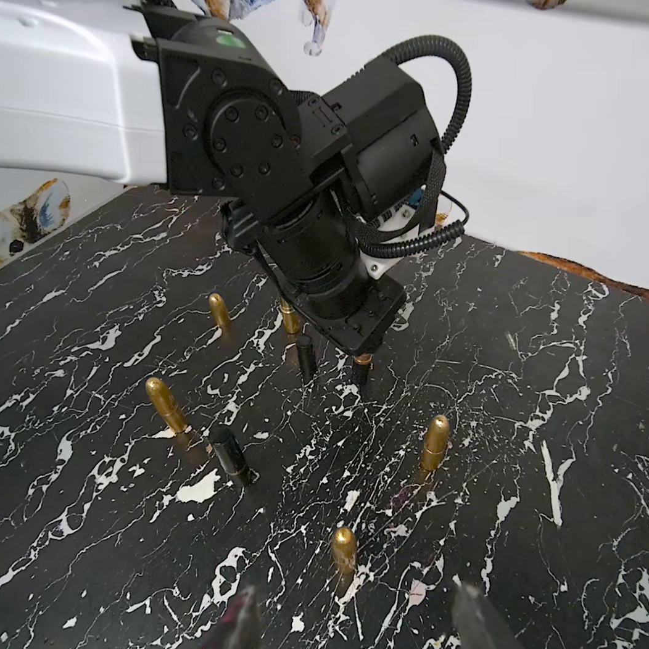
To grasp the black cap at (306,358), the jaws have to slide left.
The axial distance from the jaws to the black cap at (306,358) is 354 mm.
